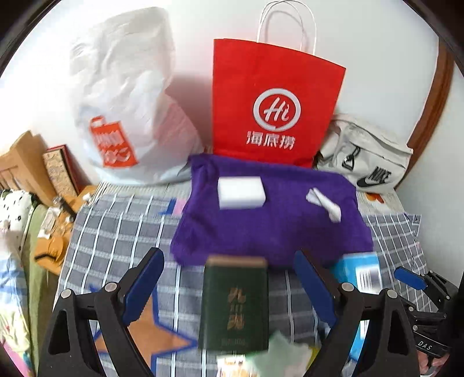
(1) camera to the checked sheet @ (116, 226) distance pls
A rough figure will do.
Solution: The checked sheet @ (116, 226) lies at roughly 28 cm from the camera.
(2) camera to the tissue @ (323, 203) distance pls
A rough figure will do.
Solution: The tissue @ (323, 203) lies at roughly 32 cm from the camera.
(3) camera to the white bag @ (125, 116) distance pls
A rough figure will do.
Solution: The white bag @ (125, 116) lies at roughly 19 cm from the camera.
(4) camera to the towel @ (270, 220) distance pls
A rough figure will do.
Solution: The towel @ (270, 220) lies at roughly 32 cm from the camera.
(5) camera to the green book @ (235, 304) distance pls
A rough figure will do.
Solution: The green book @ (235, 304) lies at roughly 18 cm from the camera.
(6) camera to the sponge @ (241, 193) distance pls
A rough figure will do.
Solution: The sponge @ (241, 193) lies at roughly 31 cm from the camera.
